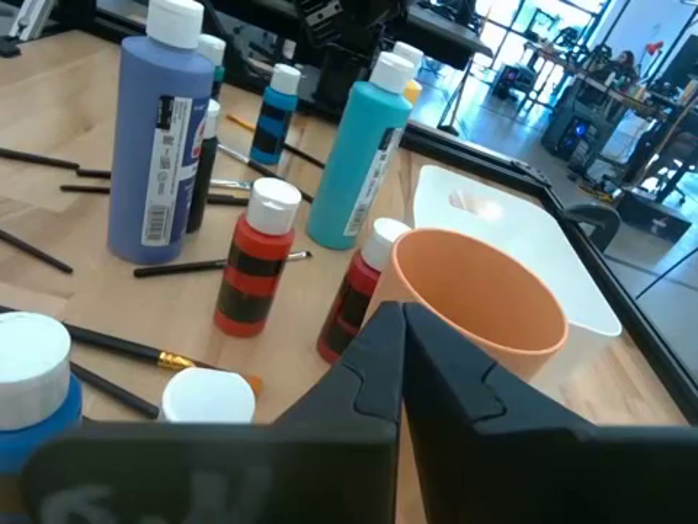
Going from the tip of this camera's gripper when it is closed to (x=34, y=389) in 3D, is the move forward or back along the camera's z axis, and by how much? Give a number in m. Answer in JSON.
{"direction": "forward", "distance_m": 0.021}

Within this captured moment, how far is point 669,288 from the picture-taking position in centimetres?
310.0

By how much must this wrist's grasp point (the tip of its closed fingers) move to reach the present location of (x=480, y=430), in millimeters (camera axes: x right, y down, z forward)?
(2, 1, -54)

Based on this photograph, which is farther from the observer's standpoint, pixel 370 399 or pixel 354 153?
pixel 354 153

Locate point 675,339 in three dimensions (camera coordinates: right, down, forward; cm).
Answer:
(178.8, 42.6, 250.9)

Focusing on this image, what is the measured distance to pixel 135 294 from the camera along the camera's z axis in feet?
0.981

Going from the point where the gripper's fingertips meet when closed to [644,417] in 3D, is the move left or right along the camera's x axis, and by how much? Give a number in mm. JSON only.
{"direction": "right", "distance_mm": 231}

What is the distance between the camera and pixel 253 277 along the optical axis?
273mm

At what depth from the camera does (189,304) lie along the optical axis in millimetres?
308

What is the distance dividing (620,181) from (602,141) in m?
0.487

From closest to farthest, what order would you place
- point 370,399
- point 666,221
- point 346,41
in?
point 370,399, point 346,41, point 666,221

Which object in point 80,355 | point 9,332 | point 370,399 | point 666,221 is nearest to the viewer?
point 370,399

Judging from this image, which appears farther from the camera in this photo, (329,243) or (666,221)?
(666,221)

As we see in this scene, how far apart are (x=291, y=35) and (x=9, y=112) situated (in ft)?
2.455

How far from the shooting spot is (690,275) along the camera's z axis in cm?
344.9

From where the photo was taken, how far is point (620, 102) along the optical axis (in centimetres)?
423.2

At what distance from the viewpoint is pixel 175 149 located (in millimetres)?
281

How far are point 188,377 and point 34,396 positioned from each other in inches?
1.58

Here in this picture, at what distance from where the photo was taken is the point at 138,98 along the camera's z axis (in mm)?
261

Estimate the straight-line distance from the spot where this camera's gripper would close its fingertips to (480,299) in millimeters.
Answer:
117

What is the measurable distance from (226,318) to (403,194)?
13.33 inches

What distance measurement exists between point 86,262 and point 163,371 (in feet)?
0.331

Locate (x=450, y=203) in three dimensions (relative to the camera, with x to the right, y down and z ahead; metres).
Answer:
(0.097, -0.057, 0.452)

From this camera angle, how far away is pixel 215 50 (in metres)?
0.458

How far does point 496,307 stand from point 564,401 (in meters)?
0.200

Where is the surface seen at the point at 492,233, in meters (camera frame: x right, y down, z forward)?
(0.132, -0.026, 0.432)

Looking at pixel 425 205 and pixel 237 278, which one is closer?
pixel 237 278
